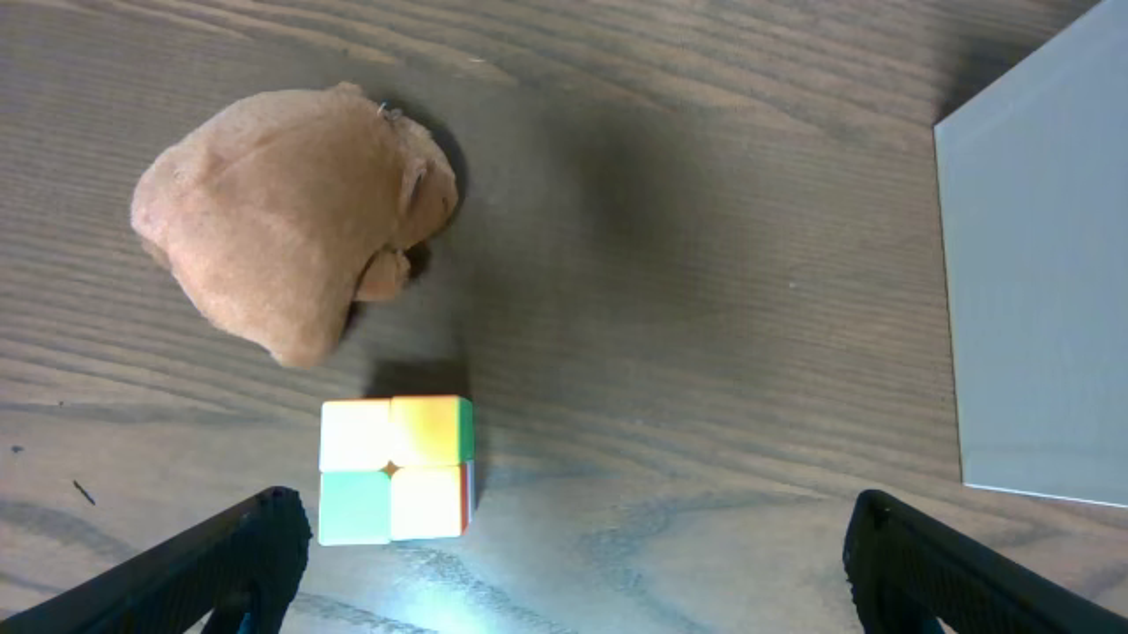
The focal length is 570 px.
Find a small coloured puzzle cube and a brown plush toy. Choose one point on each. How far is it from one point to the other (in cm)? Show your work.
Small coloured puzzle cube: at (397, 441), depth ≈ 20.2 cm
Brown plush toy: at (288, 201), depth ≈ 18.5 cm
Offset in the image plane ≈ 8.7 cm
Depth offset = 20.2 - 18.5 = 1.7 cm
Straight-line distance = √(offset in the image plane² + depth offset²) = √(8.7² + 1.7²) = 8.9 cm
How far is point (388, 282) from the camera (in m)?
0.230
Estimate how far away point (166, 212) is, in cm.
18.6
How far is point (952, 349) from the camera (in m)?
0.276
